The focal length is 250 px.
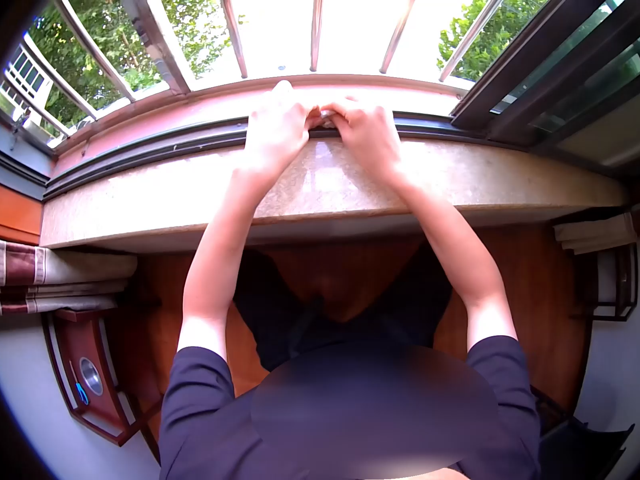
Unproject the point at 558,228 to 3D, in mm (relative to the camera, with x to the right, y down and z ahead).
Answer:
(1218, -54, 808)

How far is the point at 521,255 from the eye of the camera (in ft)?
2.910

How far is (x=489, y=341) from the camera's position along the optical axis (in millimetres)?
236

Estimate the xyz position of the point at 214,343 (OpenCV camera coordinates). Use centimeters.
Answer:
(-14.8, 14.3, 29.5)

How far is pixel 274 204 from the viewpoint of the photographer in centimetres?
35.8

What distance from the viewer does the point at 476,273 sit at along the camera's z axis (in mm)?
293

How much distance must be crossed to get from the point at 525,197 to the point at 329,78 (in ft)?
1.548

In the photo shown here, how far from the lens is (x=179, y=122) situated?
37.7 cm

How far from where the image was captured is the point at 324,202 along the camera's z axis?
0.360m

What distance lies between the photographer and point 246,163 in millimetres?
278

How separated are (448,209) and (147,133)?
584 mm

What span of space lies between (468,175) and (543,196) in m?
0.235

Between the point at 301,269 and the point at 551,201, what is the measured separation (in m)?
0.895

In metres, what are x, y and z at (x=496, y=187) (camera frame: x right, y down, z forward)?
(0.334, -0.101, 0.371)

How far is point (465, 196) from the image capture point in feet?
1.203

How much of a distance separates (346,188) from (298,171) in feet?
0.255

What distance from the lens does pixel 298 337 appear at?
1.818ft
